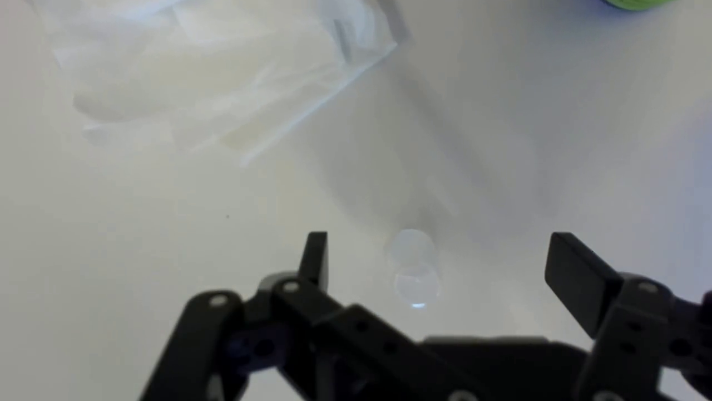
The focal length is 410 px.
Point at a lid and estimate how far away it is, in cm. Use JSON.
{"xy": [414, 268], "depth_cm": 19.9}
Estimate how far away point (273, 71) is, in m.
0.172
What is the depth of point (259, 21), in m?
0.163
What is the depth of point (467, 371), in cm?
8.1
